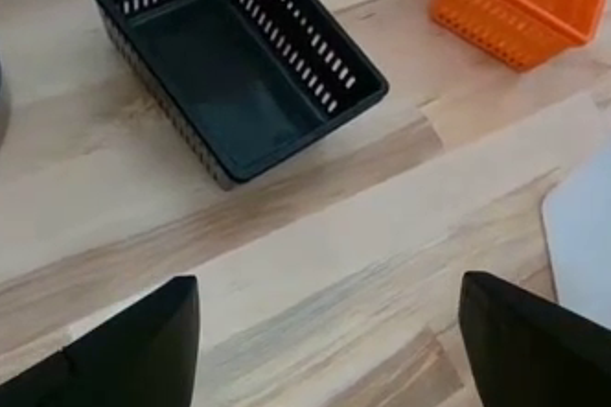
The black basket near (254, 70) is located 11.9 in from the end effector's fingertips.
